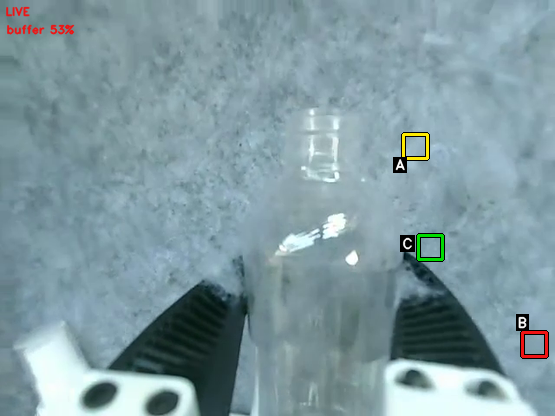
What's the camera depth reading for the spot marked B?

Roughly 134 mm

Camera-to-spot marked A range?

Roughly 117 mm

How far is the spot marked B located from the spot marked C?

Roughly 52 mm

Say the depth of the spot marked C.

Roughly 126 mm

